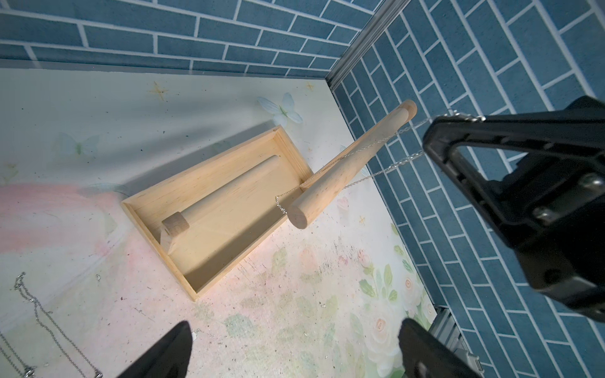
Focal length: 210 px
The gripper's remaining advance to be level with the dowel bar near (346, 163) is 4.2 in.
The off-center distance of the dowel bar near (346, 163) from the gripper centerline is 1.6 in right.
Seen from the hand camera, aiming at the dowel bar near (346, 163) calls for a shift up.
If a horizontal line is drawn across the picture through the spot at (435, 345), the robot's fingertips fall above it.
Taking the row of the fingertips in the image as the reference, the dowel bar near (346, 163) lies above it.
